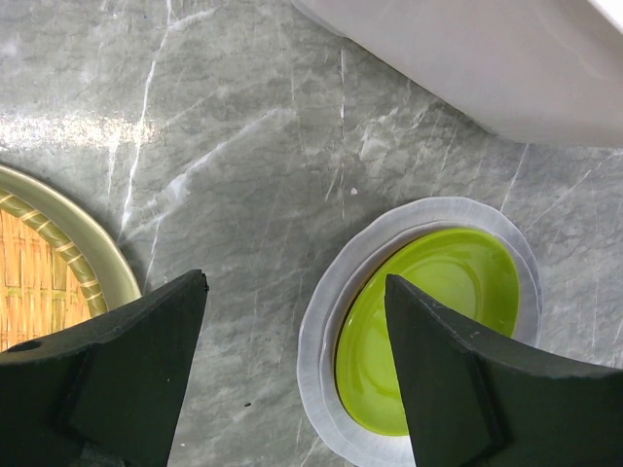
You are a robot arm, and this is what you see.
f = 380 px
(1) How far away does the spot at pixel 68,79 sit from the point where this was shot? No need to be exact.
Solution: 21 cm
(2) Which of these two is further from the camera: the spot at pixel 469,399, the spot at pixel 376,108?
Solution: the spot at pixel 376,108
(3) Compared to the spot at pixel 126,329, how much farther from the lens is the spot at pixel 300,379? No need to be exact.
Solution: 16 cm
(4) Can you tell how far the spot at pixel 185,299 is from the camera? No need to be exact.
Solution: 13 cm
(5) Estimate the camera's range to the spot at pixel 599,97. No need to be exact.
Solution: 17 cm
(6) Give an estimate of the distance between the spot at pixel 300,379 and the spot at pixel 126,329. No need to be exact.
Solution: 18 cm
